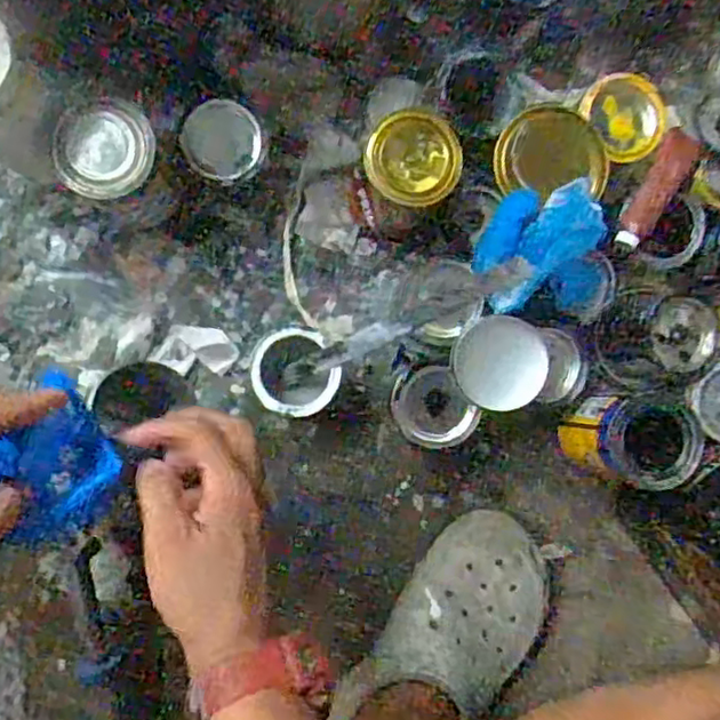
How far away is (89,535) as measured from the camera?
16.45 inches

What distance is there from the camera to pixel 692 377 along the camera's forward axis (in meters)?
0.63

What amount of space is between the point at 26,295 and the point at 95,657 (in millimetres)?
387

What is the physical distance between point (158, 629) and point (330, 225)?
40.3 cm

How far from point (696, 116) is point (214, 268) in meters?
0.44

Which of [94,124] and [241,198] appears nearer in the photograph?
[94,124]

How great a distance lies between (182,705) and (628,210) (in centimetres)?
50.3

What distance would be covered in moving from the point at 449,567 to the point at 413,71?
43.9cm

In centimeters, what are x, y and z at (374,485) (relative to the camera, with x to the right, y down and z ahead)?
(1.3, 11.2, 67.6)

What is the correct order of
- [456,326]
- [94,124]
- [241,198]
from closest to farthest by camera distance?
[94,124] < [456,326] < [241,198]

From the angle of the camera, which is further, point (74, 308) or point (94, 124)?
point (74, 308)

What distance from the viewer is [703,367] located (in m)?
0.63

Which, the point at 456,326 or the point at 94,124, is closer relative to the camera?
the point at 94,124

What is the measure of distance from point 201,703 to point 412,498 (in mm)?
310

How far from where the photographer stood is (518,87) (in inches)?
26.91

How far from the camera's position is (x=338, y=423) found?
2.234ft

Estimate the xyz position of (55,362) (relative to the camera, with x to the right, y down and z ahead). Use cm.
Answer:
(-27.2, 0.3, 67.2)

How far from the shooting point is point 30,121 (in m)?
0.65

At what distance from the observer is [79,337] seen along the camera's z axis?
675 millimetres

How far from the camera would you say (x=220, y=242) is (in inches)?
27.04

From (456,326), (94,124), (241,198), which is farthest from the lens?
(241,198)

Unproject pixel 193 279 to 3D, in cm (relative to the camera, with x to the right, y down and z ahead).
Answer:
(-15.1, -7.3, 68.4)

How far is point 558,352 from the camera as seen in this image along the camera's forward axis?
64.3 centimetres
